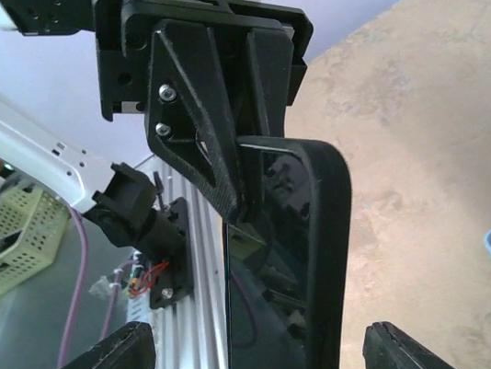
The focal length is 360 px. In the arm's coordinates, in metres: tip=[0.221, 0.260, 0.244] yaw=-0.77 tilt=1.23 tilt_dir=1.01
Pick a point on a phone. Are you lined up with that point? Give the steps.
Phone: pixel (287, 255)
Going straight down, the gripper lands at: (291, 364)
Error right in the image: about 0.009 m
Error up in the image: about 0.025 m
Image right, in the arm's axes = (cos(yaw), sin(yaw)) = (cos(-0.77), sin(-0.77)) = (0.718, -0.696)
Image up, in the arm's axes = (-sin(yaw), cos(yaw)) = (0.696, 0.718)
Move = error right * image right + error up * image up = 0.009 * (0.718, -0.696) + 0.025 * (0.696, 0.718) = (0.024, 0.012) m
New position = tip + move = (0.221, 0.260) + (0.024, 0.012) = (0.245, 0.272) m
Length of the move = sqrt(0.024^2 + 0.012^2) = 0.027 m
Lined up (within 0.02 m)? 0.027 >= 0.02, so no
